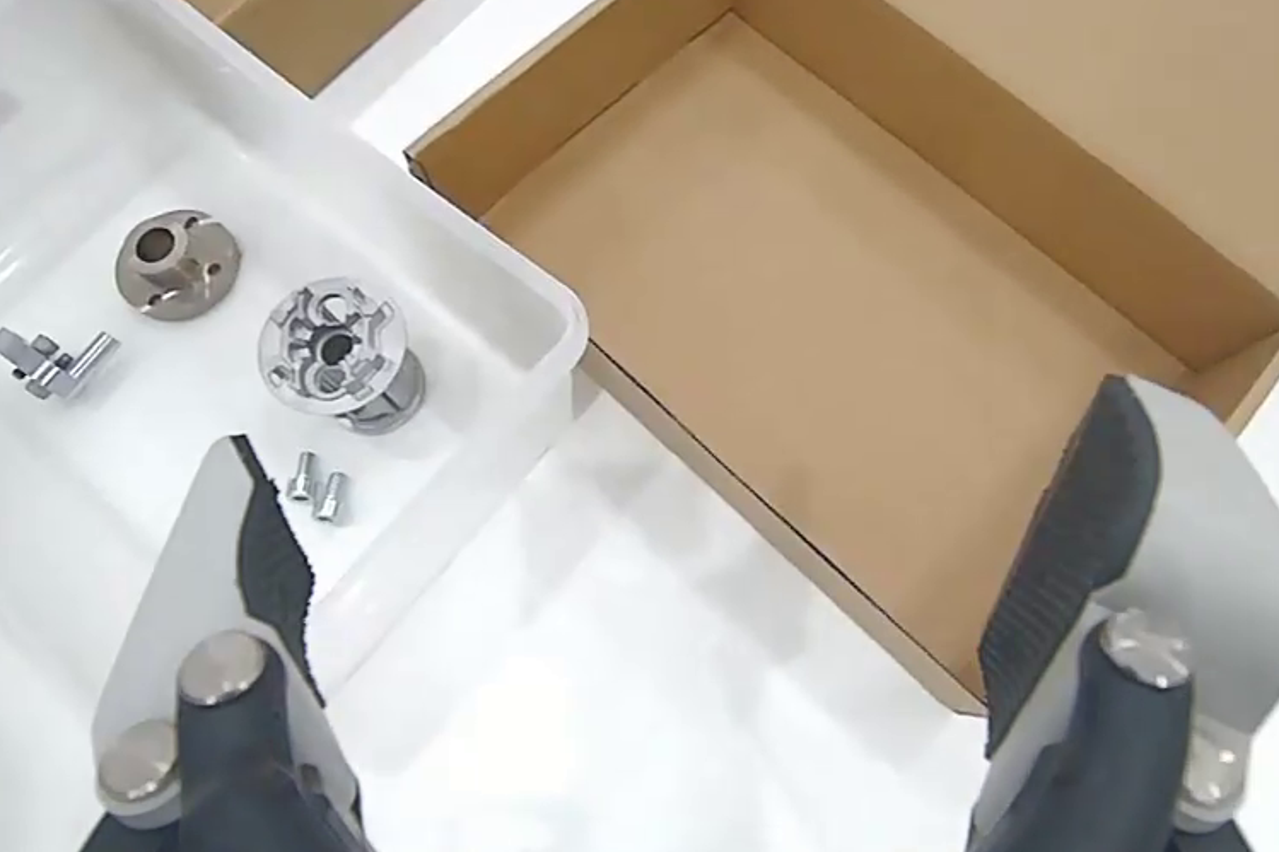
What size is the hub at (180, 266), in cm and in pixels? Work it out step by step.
True size ≈ 5.4 cm
Edge pixels: (115, 266), (239, 266)
Size in pixels = 239 − 115 = 124 px
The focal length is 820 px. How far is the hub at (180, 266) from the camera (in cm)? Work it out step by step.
Depth = focal length × true size / size in pixels = 820 × 5.4 / 124 = 35.7 cm
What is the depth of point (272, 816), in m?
0.07
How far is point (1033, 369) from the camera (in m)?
0.39
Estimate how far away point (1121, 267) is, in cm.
38.7
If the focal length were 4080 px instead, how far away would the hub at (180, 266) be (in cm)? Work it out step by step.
Depth = focal length × true size / size in pixels = 4080 × 5.4 / 124 = 177.7 cm
